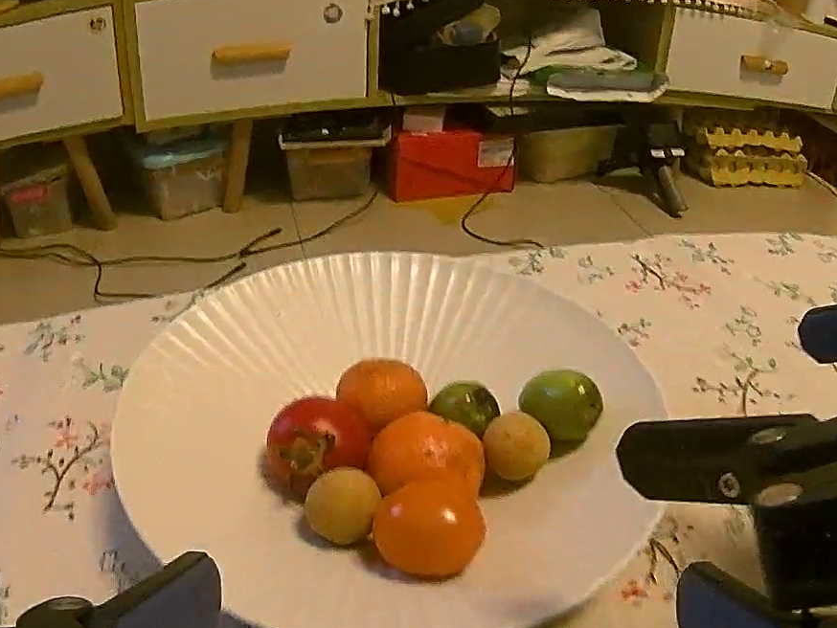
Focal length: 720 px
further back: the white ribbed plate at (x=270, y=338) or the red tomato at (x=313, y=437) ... The white ribbed plate.
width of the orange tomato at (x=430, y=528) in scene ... 0.035 metres.
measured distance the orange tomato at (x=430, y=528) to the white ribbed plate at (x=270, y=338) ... 0.134 metres.
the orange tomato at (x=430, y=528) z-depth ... 0.219 metres.
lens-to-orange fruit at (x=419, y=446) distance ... 0.247 metres.
